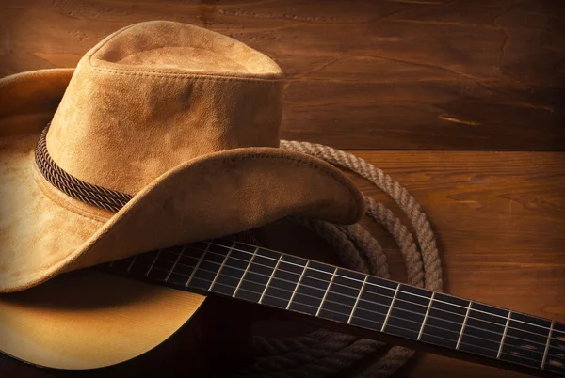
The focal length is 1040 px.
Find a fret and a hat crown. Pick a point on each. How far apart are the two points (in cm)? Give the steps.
Fret: at (258, 275), depth ≈ 84.6 cm
Hat crown: at (162, 104), depth ≈ 84.3 cm
Difference in the image plane ≈ 15.9 cm
Depth difference = 84.6 - 84.3 = 0.3 cm
Total distance = √(difference in the image plane² + depth difference²) = √(15.9² + 0.3²) = 15.9 cm
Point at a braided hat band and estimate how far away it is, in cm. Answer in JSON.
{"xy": [74, 182], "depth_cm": 86.0}
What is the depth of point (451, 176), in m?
1.11
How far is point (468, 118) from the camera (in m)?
1.18
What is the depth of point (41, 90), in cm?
95.4
